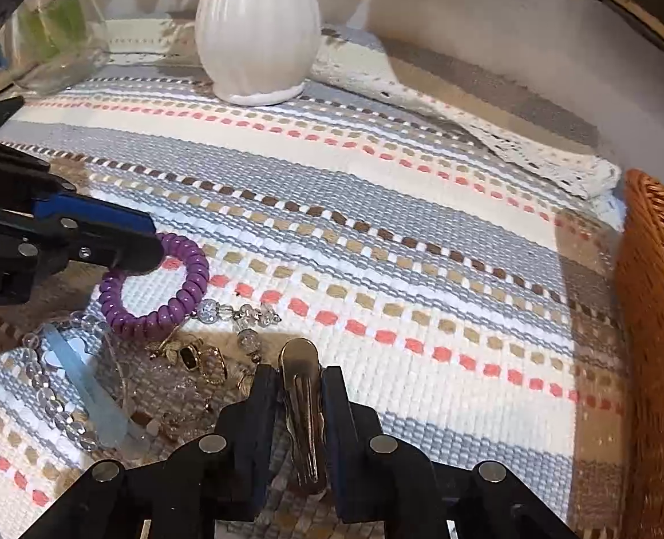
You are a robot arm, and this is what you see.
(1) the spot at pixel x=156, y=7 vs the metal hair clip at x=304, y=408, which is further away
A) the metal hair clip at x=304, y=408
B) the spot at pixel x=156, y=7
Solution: B
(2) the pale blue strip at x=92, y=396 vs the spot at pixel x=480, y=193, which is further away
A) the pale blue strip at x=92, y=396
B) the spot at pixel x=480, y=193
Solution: B
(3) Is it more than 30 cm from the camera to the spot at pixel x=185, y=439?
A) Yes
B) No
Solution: B
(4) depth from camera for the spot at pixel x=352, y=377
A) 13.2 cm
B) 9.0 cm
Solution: A
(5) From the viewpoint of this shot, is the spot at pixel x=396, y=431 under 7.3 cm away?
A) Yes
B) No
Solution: B
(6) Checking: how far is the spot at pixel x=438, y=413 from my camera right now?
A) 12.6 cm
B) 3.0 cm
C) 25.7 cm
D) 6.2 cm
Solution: A
